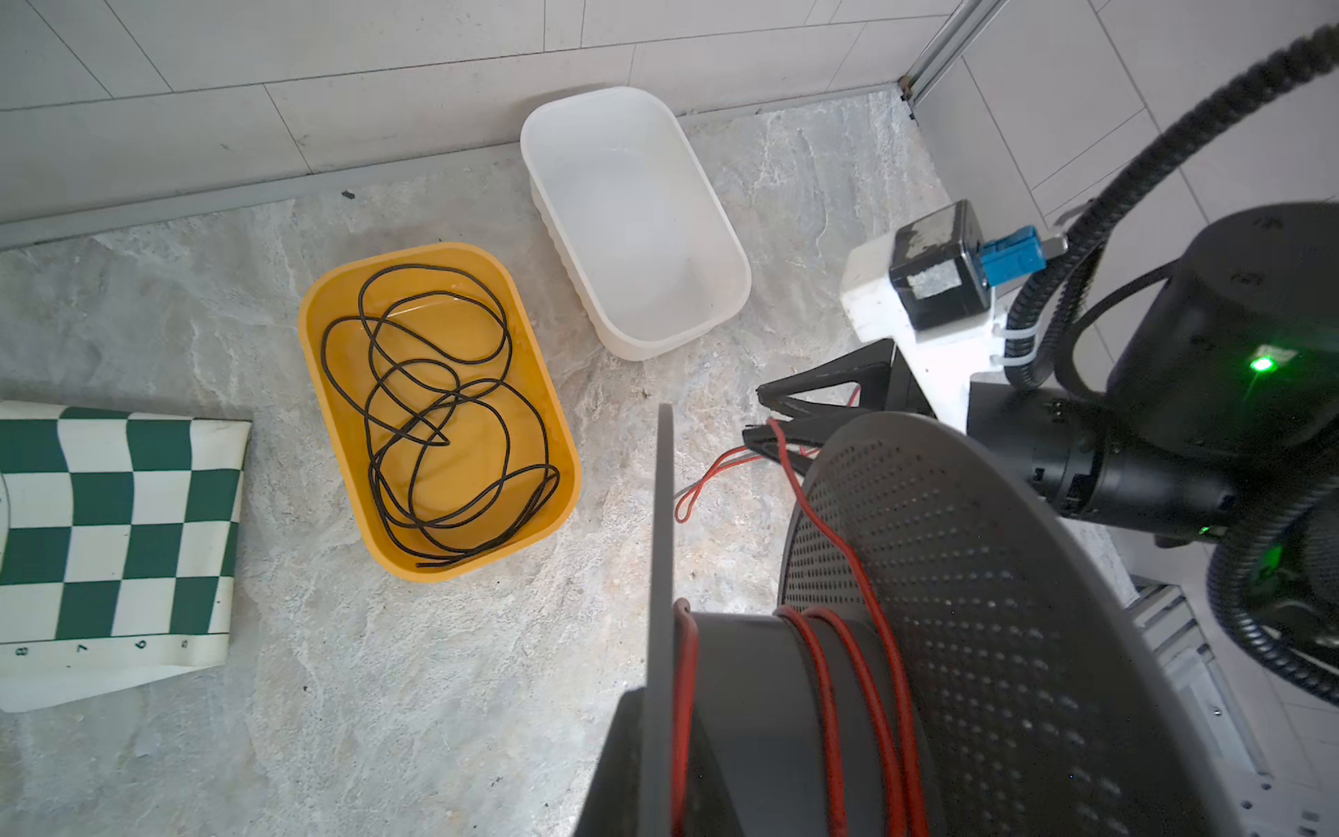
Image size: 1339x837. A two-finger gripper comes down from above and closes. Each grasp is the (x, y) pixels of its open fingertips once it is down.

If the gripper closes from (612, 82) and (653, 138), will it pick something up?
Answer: No

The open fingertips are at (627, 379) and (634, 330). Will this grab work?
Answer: Yes

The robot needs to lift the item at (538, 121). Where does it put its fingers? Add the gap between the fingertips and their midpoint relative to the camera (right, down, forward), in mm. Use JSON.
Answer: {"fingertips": [[530, 246], [580, 239]], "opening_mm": 49, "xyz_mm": [-87, -180, 445]}

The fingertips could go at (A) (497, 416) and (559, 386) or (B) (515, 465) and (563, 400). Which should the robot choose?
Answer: A

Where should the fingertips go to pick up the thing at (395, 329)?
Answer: [[310, 391], [425, 372]]

